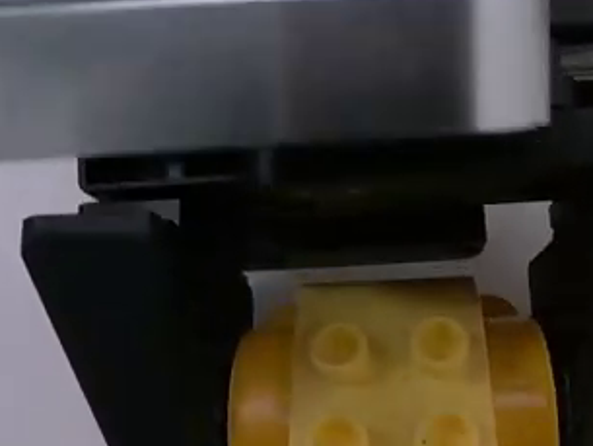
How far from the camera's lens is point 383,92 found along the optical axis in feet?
0.158

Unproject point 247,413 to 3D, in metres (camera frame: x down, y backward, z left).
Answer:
(0.029, -0.118, 0.007)

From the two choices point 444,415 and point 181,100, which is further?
point 444,415

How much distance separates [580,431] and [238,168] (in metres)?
0.064

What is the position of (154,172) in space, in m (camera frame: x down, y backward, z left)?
(-0.007, -0.111, 0.019)

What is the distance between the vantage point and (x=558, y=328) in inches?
4.81

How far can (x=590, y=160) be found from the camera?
99mm

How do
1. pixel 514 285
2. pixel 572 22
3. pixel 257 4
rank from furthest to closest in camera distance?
pixel 514 285 > pixel 572 22 > pixel 257 4

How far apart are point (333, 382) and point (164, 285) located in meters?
0.030

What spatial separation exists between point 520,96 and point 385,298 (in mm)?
78

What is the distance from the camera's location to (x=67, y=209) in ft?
0.680

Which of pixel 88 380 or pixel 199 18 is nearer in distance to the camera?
pixel 199 18

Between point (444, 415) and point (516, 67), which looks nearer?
point (516, 67)

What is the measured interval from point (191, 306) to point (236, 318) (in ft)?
0.064

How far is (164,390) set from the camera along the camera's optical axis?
0.109 metres

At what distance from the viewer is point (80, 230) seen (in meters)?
0.106

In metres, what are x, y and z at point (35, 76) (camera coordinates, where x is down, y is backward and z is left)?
(-0.009, -0.051, 0.016)

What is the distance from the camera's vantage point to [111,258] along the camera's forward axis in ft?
0.348

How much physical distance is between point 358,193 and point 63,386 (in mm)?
92

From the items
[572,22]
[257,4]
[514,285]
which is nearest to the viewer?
[257,4]

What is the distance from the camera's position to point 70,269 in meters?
0.107

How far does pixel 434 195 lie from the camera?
4.43 inches

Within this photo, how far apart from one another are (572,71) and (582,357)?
4.3 centimetres
